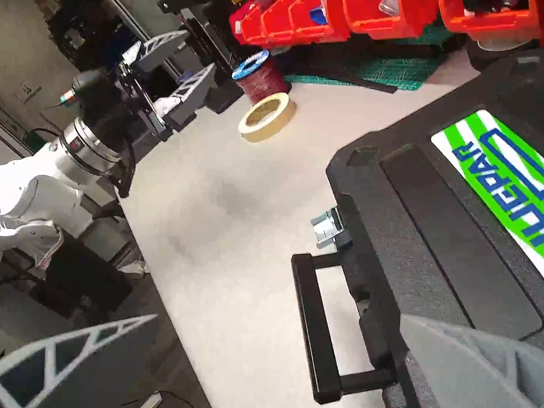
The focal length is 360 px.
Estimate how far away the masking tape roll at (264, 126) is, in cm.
66.6
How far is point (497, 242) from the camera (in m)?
0.176
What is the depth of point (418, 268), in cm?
19.2
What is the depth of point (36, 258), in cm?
211.9
